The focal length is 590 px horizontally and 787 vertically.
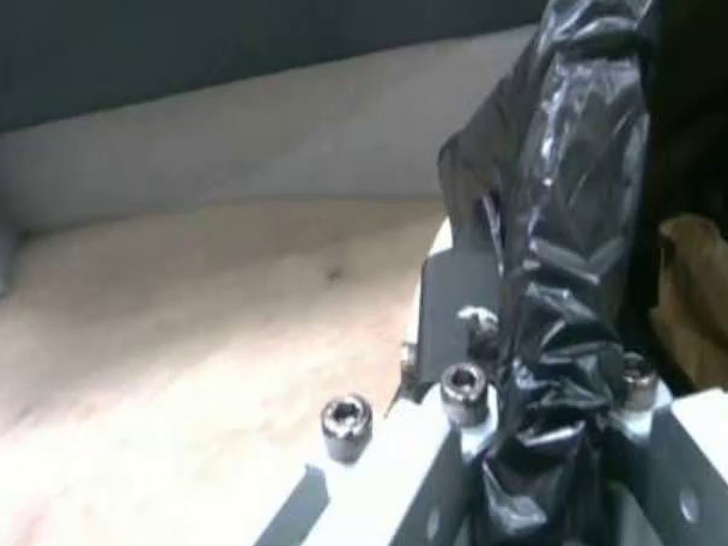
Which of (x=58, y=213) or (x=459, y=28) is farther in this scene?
(x=58, y=213)

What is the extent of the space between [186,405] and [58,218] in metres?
0.294

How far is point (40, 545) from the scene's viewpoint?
0.526 meters

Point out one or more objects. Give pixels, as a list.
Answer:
- liner (590, 147)

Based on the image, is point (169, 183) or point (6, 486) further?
point (169, 183)

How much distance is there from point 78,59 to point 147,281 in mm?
238

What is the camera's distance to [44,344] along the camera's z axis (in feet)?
2.260

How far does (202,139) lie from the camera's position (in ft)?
2.205

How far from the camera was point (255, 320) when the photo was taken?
0.656 meters

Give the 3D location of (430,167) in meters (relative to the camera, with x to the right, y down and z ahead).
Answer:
(0.078, -0.091, 0.665)

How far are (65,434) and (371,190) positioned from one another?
0.364 m

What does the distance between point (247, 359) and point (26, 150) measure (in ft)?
1.036

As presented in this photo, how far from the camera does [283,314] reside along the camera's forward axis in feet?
2.146

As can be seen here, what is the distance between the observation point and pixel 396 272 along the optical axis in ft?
2.166

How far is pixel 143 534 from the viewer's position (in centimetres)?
51.1

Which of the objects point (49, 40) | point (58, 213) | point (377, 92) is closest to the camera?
point (49, 40)

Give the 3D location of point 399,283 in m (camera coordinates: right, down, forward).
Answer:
(0.041, 0.009, 0.649)

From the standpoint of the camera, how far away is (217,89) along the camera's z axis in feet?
2.077
